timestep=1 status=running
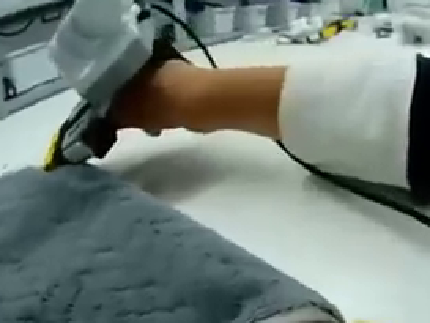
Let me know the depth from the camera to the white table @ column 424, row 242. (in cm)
About 15.0 cm from the camera.
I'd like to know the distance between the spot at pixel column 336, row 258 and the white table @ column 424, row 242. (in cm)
Close to 5.1 cm.
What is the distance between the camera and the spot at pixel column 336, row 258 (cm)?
15.8 cm from the camera.
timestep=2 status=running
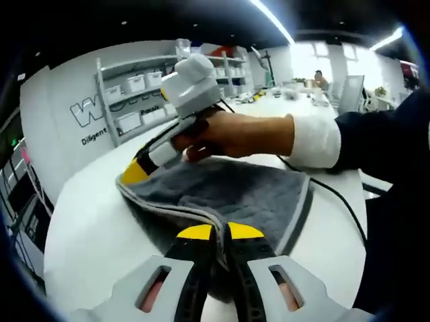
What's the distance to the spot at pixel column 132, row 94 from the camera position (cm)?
166.0 cm or so.
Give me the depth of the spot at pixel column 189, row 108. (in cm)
I'd say 16.4 cm.
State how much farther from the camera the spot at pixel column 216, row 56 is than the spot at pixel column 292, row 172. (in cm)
Looks like 336.0 cm.
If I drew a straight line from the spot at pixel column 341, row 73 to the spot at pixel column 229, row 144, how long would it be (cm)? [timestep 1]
Looks like 14.8 cm.
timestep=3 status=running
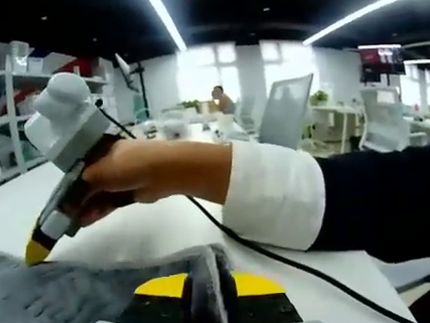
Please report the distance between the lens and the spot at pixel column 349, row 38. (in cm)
Around 416.1 cm.
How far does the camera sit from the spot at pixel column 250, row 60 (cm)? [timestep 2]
Close to 443.7 cm.
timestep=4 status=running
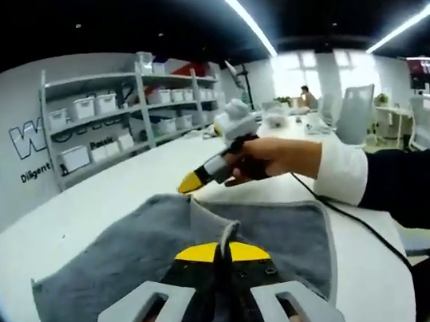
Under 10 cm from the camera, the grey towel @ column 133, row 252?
No.
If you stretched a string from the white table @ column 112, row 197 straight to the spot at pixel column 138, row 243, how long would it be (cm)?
About 30.0 cm.
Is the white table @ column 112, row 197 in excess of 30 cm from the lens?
Yes.
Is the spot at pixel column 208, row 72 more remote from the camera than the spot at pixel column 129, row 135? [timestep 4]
Yes.
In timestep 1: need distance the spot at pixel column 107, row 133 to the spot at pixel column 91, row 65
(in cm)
They're about 6.1 cm apart.
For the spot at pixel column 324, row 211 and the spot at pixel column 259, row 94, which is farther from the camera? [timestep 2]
That would be the spot at pixel column 259, row 94.
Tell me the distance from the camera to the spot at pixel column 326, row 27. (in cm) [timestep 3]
About 363.8 cm.
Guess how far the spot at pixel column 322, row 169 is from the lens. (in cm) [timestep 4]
Roughly 22.1 cm.
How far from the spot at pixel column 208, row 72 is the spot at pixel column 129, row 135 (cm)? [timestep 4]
I'd say 331.2 cm.
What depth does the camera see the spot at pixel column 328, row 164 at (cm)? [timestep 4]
The camera is 21.5 cm from the spot at pixel column 328, row 164.
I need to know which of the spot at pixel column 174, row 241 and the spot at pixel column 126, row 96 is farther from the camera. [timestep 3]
The farther one is the spot at pixel column 126, row 96.
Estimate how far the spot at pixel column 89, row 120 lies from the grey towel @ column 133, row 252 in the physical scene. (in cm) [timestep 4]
The distance is about 205.2 cm.
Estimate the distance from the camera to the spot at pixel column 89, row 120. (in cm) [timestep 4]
157.4 cm.
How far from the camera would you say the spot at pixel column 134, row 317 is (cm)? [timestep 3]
About 6.3 cm from the camera.
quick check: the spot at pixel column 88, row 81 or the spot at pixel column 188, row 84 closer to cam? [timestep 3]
The spot at pixel column 88, row 81 is in front.
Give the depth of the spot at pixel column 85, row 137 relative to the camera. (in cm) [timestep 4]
Around 204.0 cm.
